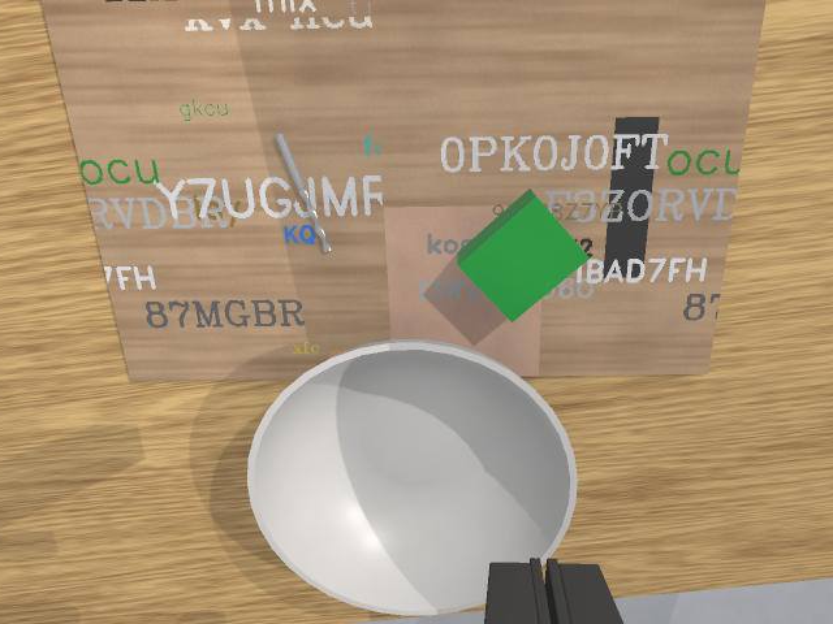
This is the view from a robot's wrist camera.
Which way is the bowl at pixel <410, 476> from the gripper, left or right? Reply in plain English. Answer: The side of the gripper that the bowl at pixel <410, 476> is on is the left.
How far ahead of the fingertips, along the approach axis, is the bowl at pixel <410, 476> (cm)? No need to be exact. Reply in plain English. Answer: The forward distance from the fingertips along the approach axis to the bowl at pixel <410, 476> is 16 centimeters.
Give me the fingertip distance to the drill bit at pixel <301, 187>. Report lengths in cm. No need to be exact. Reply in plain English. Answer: Right now, the drill bit at pixel <301, 187> is 19 centimeters from the gripper tips.
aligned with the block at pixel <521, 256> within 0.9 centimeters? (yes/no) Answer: no
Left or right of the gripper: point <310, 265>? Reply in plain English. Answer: To line up with point <310, 265>, the gripper must shift left.
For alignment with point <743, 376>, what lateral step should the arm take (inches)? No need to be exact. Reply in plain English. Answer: Lining my fingers up with point <743, 376> takes a sideways move of 5 inches to the right.
